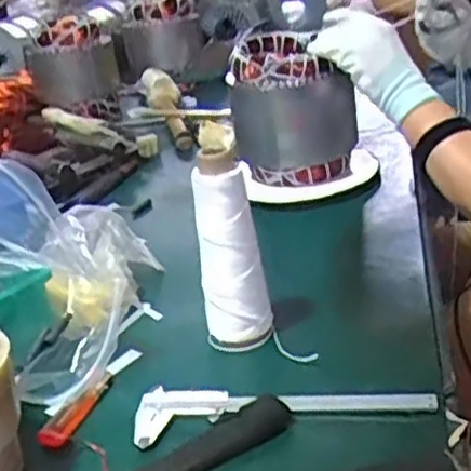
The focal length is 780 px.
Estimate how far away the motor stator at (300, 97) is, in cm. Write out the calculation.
Opposite edges: (291, 31), (291, 186)
Physical size ≈ 19.8 cm
Apparent size = 186 - 31 = 155 px
Distance from the camera = focal length × physical size / apparent size = 780 × 19.8 / 155 = 99.6 cm
